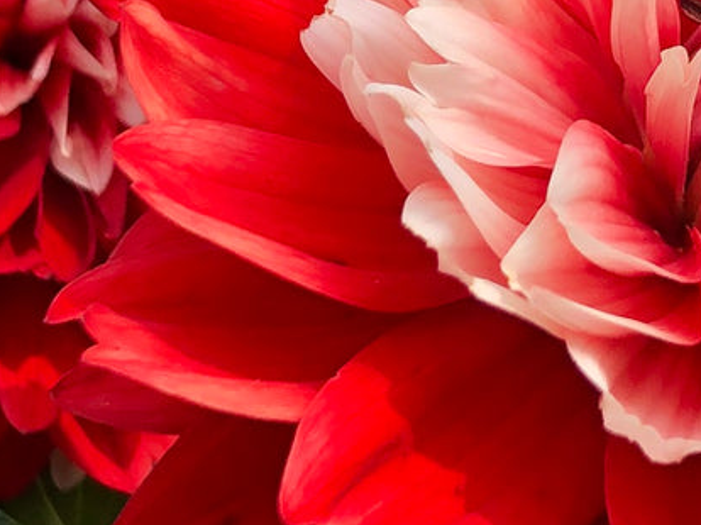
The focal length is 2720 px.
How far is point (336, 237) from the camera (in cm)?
24.1
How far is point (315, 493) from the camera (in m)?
0.23
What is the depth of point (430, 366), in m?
0.24
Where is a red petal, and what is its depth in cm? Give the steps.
Pixel: (288, 205)
Edges: (121, 138), (463, 295)
Apparent size = sqrt((463 - 121)^2 + (295 - 138)^2) = 376 px
Real size ≈ 3.3 cm
Distance from the camera = focal length * real size / apparent size = 2720 * 3.3 / 376 = 23.9 cm
